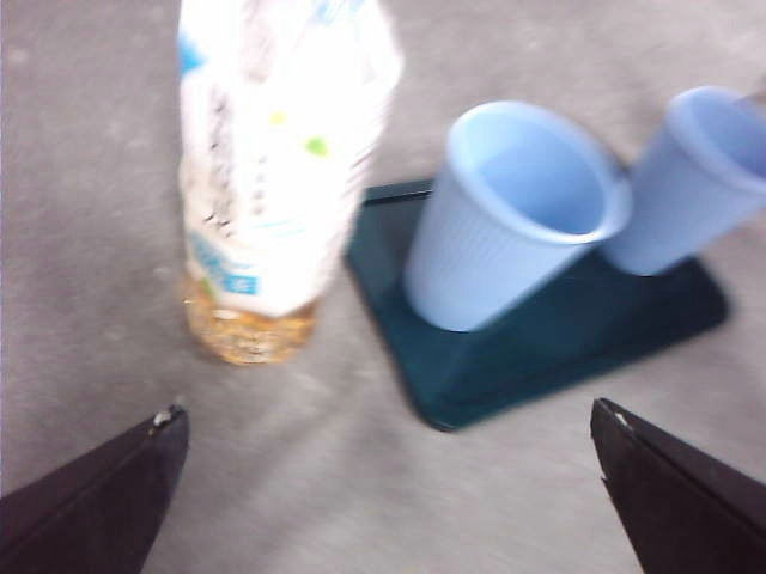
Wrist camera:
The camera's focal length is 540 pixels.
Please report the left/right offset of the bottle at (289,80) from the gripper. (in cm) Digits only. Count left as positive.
+2.8

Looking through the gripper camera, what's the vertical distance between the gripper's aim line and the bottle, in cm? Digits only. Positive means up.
+7.2

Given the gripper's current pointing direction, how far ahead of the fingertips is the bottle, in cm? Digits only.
4.6

